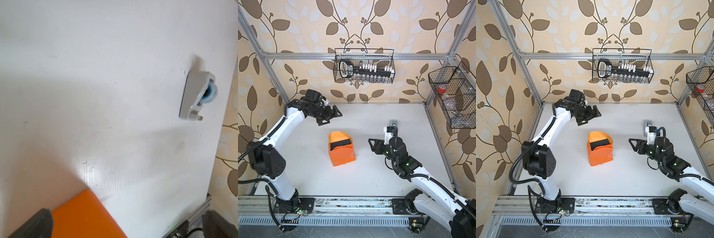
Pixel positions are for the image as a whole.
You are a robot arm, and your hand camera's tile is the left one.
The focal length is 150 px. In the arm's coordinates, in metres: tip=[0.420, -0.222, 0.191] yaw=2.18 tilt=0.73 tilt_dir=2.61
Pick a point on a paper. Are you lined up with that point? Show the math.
Paper: at (90, 232)
Spot straight below the gripper: (52, 150)
Error right in the picture ≈ 0.019 m
Error up in the picture ≈ -0.088 m
Picture right, in the arm's axes = (cos(yaw), sin(yaw)) = (cos(2.18), sin(2.18)) = (-0.572, 0.820)
Picture up, in the arm's axes = (-sin(yaw), cos(yaw)) = (-0.820, -0.572)
Move = error right * picture right + error up * picture up = 0.019 * (-0.572, 0.820) + (-0.088) * (-0.820, -0.572) = (0.061, 0.066) m
New position = tip + move = (0.420, -0.222) + (0.061, 0.066) = (0.481, -0.156) m
Length of the move = sqrt(0.061^2 + 0.066^2) = 0.090 m
Lined up (within 0.02 m)? 0.090 >= 0.02, so no
